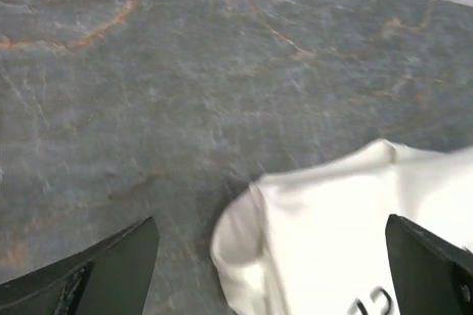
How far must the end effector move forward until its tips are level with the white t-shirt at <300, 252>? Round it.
0.06 m
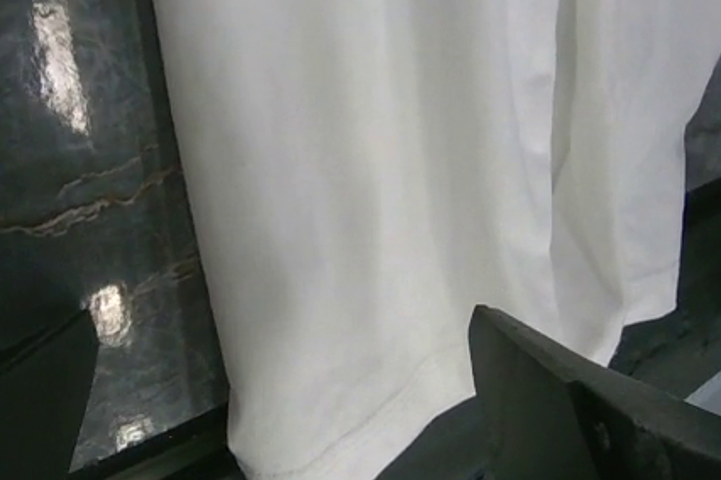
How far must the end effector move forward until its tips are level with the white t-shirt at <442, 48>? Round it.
0.07 m
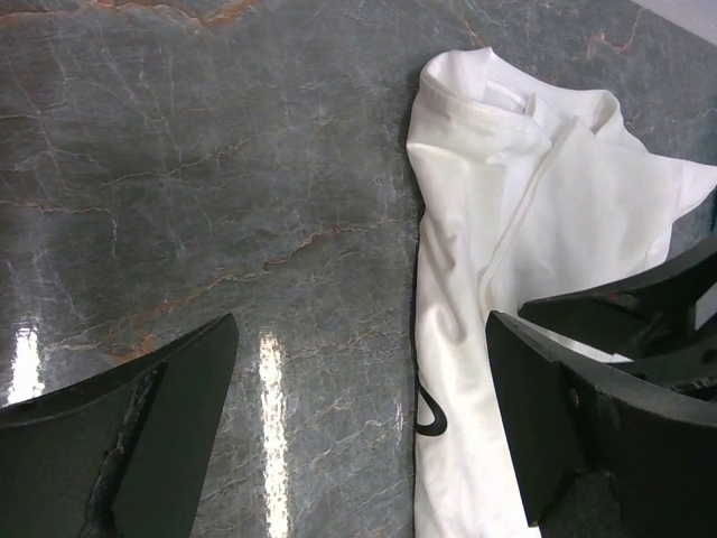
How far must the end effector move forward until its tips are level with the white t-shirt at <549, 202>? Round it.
0.16 m
